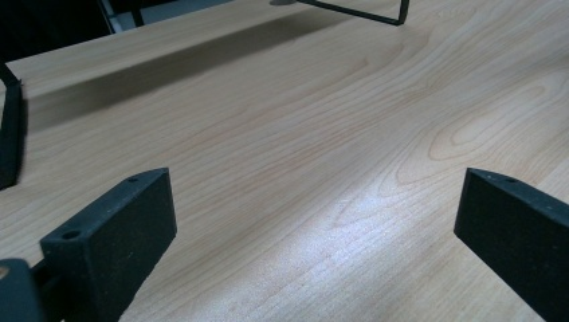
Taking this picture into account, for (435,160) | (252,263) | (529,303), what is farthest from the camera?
(435,160)

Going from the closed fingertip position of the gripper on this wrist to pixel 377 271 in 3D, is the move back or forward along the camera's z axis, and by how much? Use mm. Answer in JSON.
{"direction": "forward", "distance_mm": 71}

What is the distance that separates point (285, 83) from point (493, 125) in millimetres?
236

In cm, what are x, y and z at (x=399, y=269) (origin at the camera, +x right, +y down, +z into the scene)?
(7.3, 6.8, 18.4)

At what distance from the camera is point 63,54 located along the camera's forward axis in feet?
1.841

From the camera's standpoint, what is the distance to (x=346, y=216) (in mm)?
218

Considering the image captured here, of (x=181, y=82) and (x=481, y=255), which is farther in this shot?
(x=181, y=82)

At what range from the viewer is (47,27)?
161.3cm

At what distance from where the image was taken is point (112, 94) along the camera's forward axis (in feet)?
1.338

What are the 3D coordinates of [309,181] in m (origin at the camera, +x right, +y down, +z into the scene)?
(0.021, 0.017, 0.248)

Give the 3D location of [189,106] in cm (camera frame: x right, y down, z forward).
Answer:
(-11.8, -6.9, 36.3)

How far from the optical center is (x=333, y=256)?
194mm

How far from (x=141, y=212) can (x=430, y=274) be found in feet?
0.570

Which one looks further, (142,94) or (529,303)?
(142,94)

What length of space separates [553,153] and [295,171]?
220mm

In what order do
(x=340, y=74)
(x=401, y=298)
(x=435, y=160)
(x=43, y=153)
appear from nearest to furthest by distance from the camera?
(x=401, y=298) < (x=435, y=160) < (x=43, y=153) < (x=340, y=74)

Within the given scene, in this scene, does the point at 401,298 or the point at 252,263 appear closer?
the point at 401,298

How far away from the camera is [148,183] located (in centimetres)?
8.2

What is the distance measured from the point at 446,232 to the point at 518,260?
0.140 m

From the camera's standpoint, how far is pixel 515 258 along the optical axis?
74 mm

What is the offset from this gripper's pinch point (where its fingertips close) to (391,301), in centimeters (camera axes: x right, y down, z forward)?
(5.3, 7.4, 5.6)

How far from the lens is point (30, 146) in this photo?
0.327 metres

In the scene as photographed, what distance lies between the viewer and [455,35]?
17.65 inches

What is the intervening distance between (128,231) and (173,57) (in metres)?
0.489

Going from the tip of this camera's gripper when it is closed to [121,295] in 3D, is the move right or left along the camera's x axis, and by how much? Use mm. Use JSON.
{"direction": "left", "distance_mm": 48}

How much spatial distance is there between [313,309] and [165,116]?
0.279 m

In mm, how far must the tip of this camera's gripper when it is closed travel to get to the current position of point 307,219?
112
